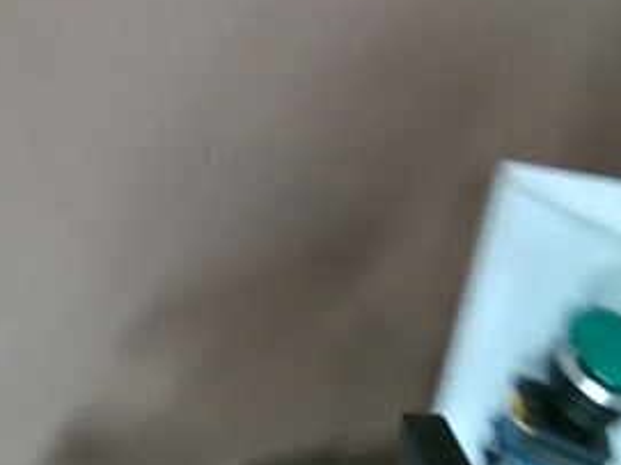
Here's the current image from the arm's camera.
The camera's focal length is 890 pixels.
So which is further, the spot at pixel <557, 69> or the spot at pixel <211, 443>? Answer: spot at pixel <211, 443>
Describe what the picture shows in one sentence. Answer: A blurry close-up shows a plain brownish surface with soft shadows and, at the lower right, part of a white box-like object with a green-capped push button in it.
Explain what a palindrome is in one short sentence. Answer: A palindrome is a word or phrase that reads the same forwards and backwards.
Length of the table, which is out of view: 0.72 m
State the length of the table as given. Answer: 0.72 m
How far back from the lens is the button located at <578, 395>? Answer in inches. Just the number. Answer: 13.2
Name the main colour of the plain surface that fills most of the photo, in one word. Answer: Brown
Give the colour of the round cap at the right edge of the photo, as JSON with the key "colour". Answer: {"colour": "green"}
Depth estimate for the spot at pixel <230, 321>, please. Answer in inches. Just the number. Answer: 17.5
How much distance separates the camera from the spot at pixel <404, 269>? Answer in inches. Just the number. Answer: 16.7
